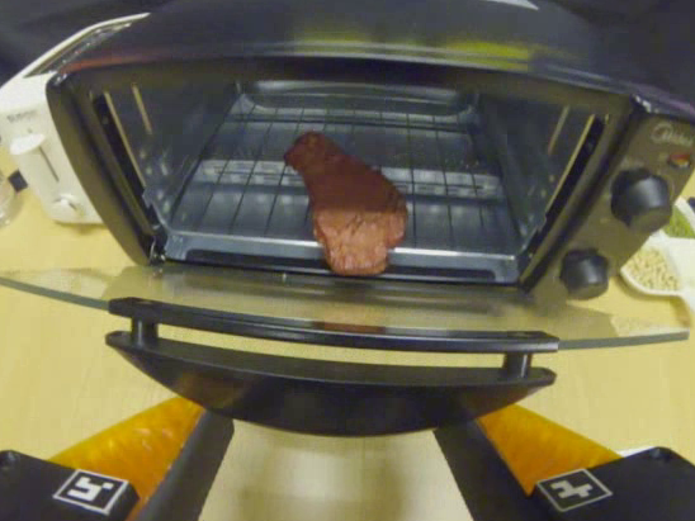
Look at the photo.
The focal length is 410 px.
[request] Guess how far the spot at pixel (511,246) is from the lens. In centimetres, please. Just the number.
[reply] 27.2
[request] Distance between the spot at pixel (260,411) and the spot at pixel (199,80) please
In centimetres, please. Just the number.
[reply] 15.4
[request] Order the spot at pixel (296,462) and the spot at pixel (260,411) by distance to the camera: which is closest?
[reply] spot at pixel (260,411)
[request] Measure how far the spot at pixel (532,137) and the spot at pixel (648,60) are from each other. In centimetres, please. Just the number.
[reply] 47.4
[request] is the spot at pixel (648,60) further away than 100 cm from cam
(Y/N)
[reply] N.
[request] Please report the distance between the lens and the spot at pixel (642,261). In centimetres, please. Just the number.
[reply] 30.7
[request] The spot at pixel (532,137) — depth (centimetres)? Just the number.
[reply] 24.1
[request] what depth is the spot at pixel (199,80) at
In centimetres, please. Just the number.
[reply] 15.6
